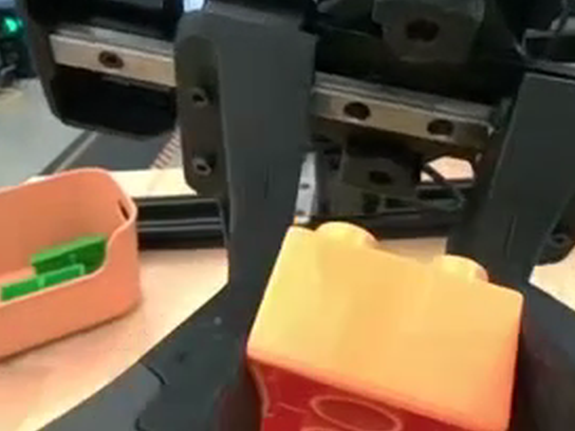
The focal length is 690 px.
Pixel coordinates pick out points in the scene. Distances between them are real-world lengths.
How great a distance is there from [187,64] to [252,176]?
0.096ft

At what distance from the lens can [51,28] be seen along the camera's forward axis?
0.160 meters

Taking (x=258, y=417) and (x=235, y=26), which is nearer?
(x=258, y=417)

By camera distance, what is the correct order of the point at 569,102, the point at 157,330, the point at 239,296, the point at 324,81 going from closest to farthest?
1. the point at 239,296
2. the point at 569,102
3. the point at 324,81
4. the point at 157,330

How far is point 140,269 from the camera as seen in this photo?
1.795 feet

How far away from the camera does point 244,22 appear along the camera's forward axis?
0.442ft

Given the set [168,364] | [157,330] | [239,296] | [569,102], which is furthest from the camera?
[157,330]

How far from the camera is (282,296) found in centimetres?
8.7

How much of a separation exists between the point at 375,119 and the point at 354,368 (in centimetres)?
8.8

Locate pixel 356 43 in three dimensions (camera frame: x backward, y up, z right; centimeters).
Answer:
(-15.2, 3.9, 1.5)

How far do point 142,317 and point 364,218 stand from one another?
200mm

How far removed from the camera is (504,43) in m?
0.147

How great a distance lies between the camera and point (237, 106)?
136 millimetres

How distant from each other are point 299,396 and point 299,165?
0.057 metres

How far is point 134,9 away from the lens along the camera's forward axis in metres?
0.159

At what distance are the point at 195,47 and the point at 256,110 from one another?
1.8 centimetres

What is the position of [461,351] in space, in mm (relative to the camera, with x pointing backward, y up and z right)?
(-86, -17, 22)

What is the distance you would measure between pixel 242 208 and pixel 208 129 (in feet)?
0.109

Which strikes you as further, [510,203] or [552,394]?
[510,203]

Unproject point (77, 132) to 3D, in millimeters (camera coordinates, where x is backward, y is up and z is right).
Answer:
(-3692, 451, -1128)

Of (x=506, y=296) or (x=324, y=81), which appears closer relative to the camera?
(x=506, y=296)

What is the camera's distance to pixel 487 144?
0.153 meters

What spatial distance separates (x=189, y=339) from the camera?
0.083 metres
